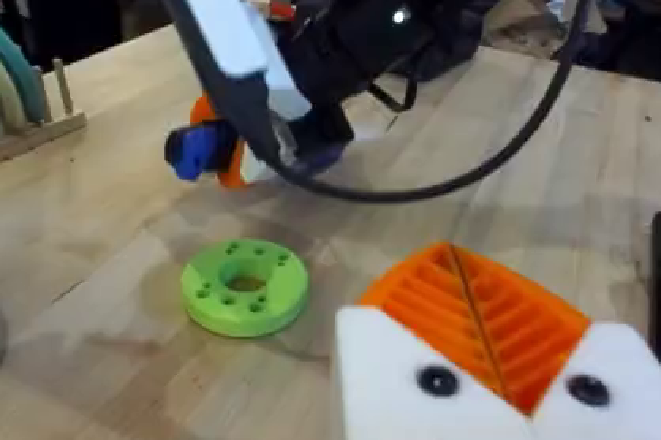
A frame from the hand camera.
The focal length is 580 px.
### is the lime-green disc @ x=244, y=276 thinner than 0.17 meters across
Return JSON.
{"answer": true}

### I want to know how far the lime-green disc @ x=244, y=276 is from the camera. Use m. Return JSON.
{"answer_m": 0.426}

